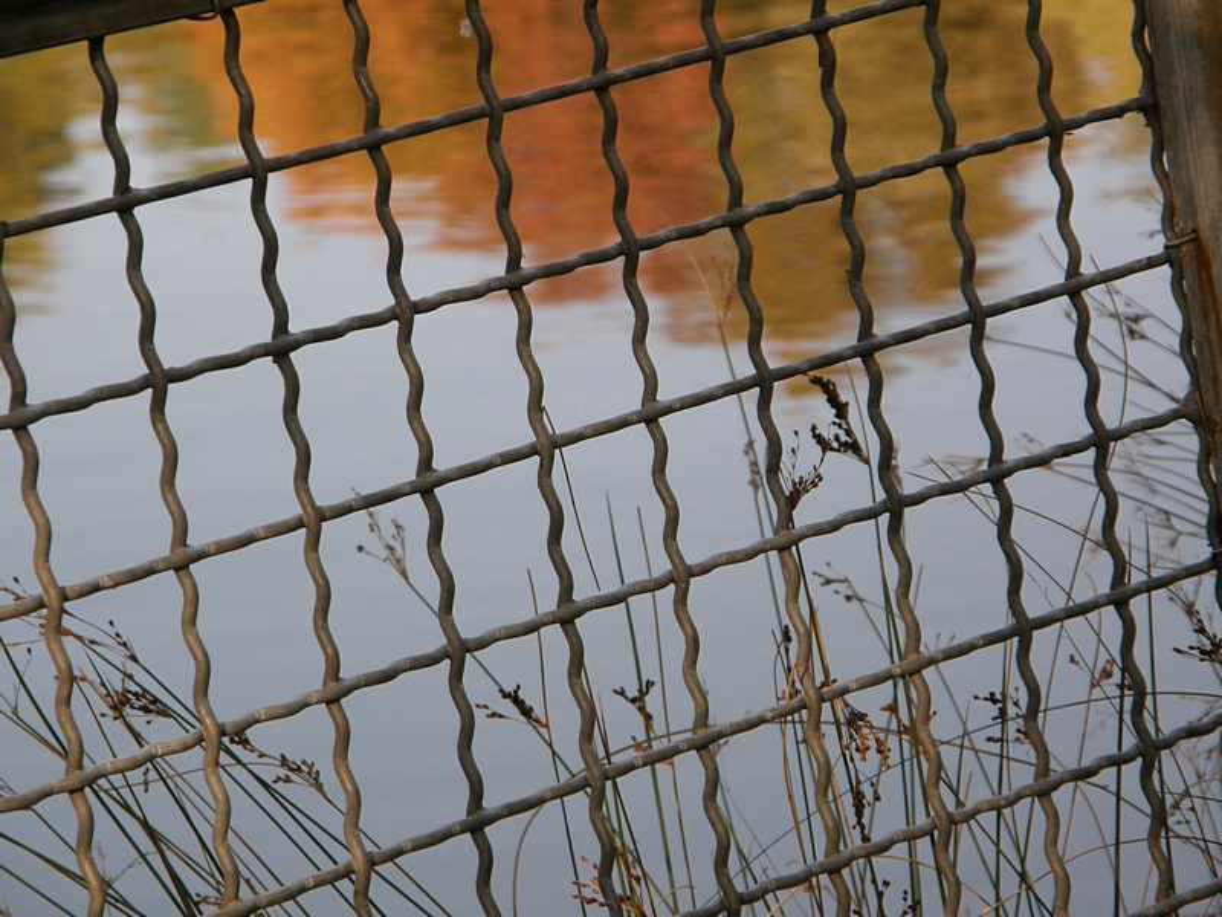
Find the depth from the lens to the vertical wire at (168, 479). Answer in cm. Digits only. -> 62.7
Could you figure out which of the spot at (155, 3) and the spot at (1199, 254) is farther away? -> spot at (1199, 254)
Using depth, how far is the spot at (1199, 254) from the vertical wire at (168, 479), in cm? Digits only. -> 36.0
